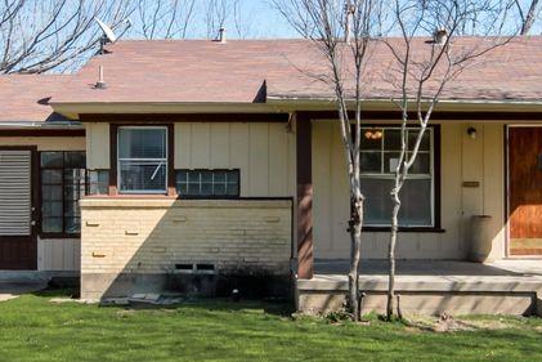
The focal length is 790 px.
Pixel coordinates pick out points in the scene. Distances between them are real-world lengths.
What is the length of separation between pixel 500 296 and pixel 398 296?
4.45ft

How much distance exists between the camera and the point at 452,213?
12743mm

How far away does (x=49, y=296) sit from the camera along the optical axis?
12875 millimetres

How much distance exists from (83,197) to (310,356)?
6.54 metres

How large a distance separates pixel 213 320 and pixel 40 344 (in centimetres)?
231

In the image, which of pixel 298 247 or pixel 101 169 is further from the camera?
pixel 101 169

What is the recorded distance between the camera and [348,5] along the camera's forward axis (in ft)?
32.4

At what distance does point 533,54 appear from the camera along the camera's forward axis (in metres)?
14.3

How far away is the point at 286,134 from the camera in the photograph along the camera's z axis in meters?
12.6

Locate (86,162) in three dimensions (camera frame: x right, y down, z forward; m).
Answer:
(-2.98, -0.30, 12.96)

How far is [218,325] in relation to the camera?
9.74 meters

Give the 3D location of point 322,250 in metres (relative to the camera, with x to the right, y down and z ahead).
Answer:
(0.86, 1.14, 12.93)

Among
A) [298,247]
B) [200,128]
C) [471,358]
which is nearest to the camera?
[471,358]

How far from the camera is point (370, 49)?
12633mm

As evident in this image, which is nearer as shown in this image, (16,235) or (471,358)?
(471,358)

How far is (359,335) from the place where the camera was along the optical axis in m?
8.91

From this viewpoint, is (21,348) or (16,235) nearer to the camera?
(21,348)

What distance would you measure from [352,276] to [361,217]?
76cm

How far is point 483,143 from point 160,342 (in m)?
6.63

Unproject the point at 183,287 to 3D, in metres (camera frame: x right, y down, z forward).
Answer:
(-1.35, 1.66, 12.32)

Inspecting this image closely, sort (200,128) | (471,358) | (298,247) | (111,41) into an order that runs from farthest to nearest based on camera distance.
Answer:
1. (111,41)
2. (200,128)
3. (298,247)
4. (471,358)

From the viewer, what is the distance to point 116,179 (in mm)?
12604

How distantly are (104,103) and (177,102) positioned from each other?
108 cm
